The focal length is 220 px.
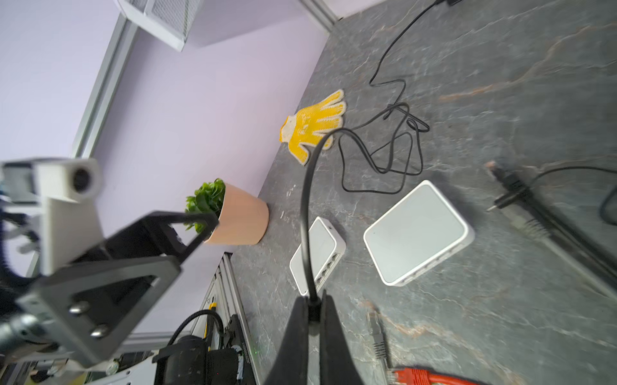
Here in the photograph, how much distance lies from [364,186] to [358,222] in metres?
0.05

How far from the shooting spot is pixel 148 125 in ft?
1.65

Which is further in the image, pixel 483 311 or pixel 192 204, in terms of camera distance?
pixel 192 204

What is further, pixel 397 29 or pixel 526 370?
pixel 397 29

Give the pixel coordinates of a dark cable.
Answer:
(304, 213)

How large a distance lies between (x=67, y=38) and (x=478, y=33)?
67.9 cm

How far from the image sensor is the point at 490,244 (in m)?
0.20

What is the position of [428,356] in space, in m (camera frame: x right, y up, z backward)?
(0.114, -0.157, -0.212)

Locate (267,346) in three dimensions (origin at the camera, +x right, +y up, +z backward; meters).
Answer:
(-0.083, -0.282, -0.404)

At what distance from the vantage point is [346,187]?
0.37 metres

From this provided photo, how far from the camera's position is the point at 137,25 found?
1.403ft

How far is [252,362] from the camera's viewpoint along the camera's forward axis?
1.386 feet

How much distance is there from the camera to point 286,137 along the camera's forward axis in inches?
22.92

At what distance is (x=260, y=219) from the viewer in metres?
0.52

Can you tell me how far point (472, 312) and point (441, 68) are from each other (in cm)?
27.9

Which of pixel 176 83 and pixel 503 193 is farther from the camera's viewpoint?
pixel 176 83

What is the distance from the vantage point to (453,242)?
8.05 inches

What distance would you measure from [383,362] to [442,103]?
0.978ft
